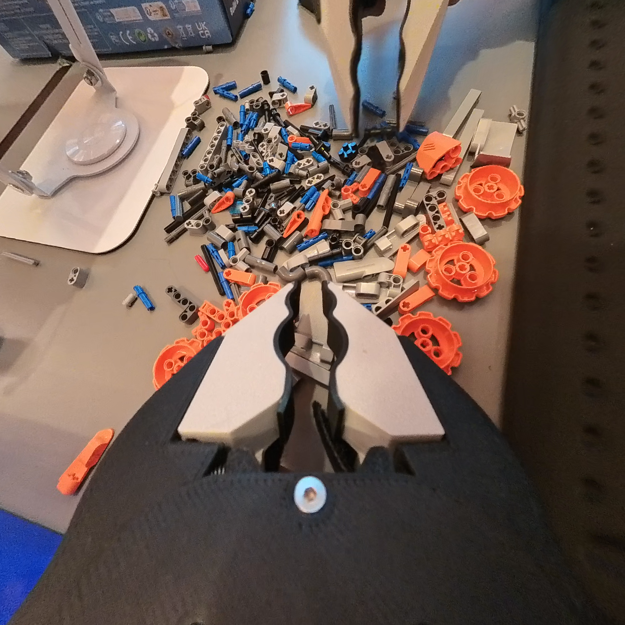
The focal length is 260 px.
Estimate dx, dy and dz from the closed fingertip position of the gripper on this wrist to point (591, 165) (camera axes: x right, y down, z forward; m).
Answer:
(0.165, -0.071, 0.004)

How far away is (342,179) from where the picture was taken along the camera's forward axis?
20.6 centimetres

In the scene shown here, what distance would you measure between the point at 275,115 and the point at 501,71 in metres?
0.190

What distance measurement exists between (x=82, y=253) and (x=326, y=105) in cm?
24.8

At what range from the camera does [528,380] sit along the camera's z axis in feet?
0.431

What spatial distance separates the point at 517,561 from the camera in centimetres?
4.1

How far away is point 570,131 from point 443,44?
151 mm

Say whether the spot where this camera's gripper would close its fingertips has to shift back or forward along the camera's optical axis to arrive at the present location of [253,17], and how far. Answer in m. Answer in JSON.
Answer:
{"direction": "forward", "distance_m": 0.144}

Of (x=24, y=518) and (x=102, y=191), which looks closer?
(x=24, y=518)

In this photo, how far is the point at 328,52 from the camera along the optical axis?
0.564 ft

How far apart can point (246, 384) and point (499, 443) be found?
6.5 cm

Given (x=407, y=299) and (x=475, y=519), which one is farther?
(x=407, y=299)

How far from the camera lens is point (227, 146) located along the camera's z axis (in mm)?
233

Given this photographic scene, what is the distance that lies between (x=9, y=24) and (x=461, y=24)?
0.502m

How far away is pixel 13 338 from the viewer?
207mm

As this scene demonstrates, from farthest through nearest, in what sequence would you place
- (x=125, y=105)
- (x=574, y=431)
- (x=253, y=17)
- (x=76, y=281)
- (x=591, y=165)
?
1. (x=253, y=17)
2. (x=125, y=105)
3. (x=76, y=281)
4. (x=591, y=165)
5. (x=574, y=431)

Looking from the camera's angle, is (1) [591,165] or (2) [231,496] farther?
(1) [591,165]

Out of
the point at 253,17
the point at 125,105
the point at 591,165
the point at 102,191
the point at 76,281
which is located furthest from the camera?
the point at 253,17

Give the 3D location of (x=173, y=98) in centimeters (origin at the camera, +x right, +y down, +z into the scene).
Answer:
(-14.1, -21.7, 26.6)

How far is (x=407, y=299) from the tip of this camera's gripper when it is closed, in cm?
5.9

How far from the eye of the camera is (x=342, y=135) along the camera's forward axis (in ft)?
0.701

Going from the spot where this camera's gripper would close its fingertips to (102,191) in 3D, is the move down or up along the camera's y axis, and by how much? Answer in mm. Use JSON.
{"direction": "up", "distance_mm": 95}

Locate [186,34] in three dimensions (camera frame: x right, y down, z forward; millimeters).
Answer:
(-135, -297, 280)

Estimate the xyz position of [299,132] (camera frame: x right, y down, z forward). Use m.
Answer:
(-0.011, -0.154, 0.225)

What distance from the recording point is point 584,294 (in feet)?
0.440

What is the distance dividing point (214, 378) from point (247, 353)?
13 mm

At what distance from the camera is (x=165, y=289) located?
7.44 inches
